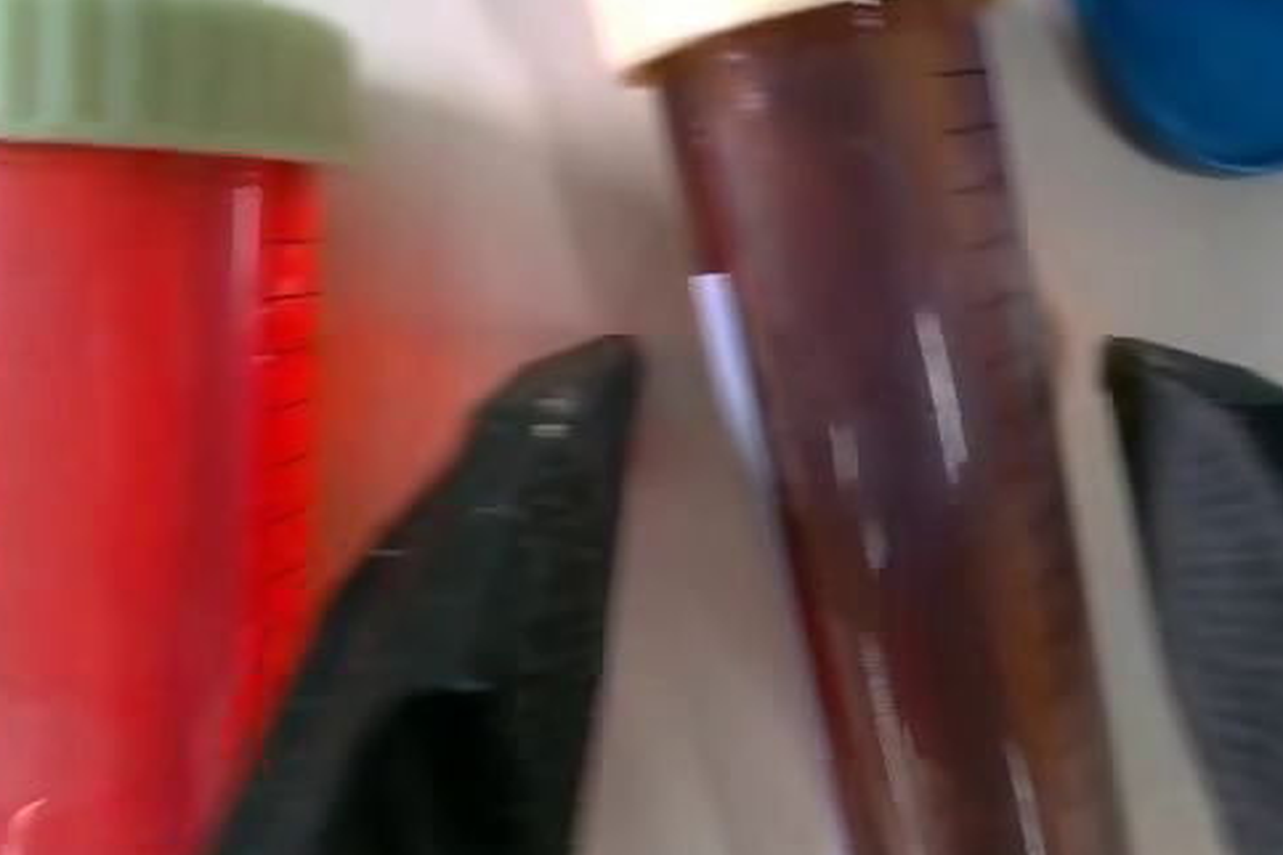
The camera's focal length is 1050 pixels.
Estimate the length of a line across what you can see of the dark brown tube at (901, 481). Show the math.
True span: about 2.5 cm
Edges: (779, 504), (1056, 453)
Span in the image = sqrt((1056 - 779)^2 + (504 - 453)^2) = 282 px
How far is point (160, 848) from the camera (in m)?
0.08
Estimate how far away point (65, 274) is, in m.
0.07
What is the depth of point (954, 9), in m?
0.09
